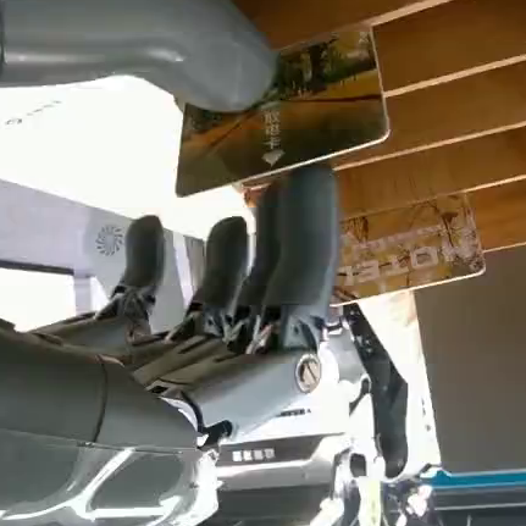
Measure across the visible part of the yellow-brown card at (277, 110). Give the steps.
True size: about 5.5 cm
Edges: (181, 138), (380, 81)
Size in the image = sqrt((380 - 181)^2 + (138 - 81)^2) = 207 px
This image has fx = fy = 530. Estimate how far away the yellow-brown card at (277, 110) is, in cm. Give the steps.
Depth = focal length * true size / size in the image = 530 * 5.5 / 207 = 14.1 cm
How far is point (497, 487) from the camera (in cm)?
478.1
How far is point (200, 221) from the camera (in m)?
0.66
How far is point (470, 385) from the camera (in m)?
0.28
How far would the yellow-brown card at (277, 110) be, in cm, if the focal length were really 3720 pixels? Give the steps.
Depth = focal length * true size / size in the image = 3720 * 5.5 / 207 = 98.8 cm
